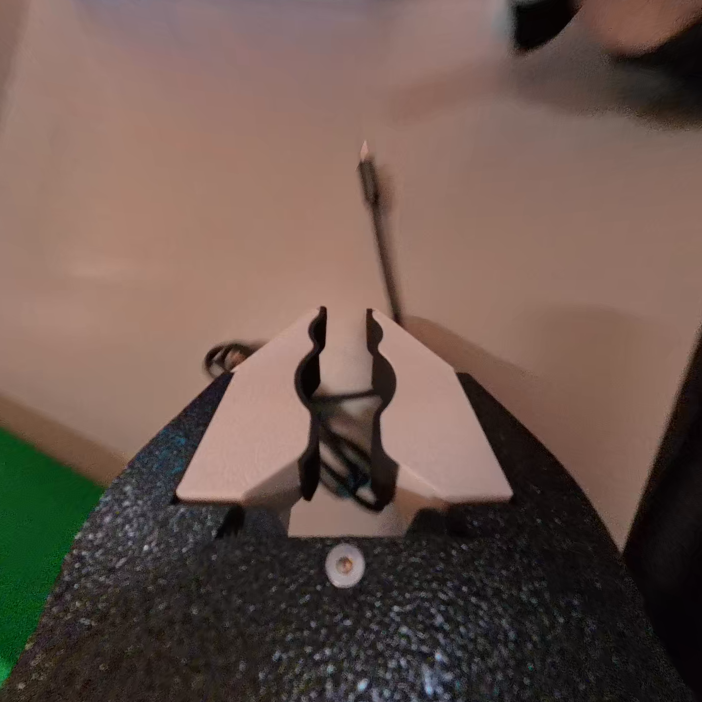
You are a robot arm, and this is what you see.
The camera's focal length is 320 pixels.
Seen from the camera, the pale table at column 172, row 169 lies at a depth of 222 millimetres.
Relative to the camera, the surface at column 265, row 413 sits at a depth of 82 millimetres.
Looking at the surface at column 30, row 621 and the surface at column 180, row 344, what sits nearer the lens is the surface at column 30, row 621.
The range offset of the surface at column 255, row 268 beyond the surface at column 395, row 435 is 130 millimetres.
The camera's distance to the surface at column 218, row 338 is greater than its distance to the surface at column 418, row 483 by 144 millimetres.
